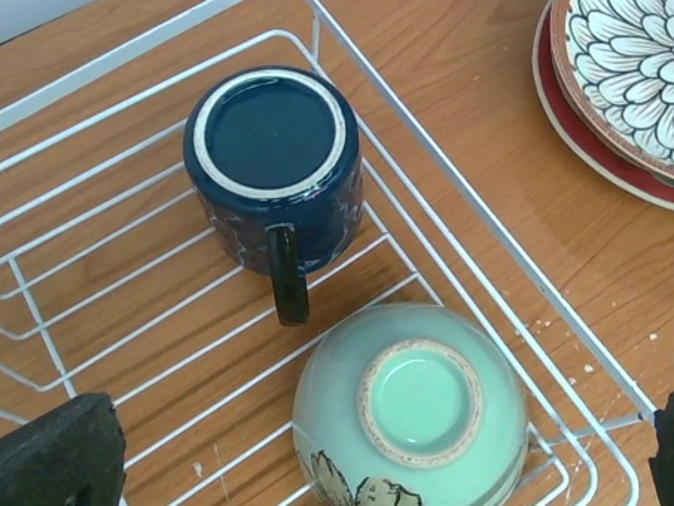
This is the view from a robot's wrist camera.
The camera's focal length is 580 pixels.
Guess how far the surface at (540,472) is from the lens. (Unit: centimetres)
31.6 centimeters
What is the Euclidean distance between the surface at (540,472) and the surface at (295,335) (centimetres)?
15.7 centimeters
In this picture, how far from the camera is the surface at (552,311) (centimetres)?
34.5 centimeters
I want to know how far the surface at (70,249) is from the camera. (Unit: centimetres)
37.9 centimeters
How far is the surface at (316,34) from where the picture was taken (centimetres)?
32.3 centimeters
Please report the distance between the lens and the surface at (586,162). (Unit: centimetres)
37.6 centimeters
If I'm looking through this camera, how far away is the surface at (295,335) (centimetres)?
35.1 centimeters
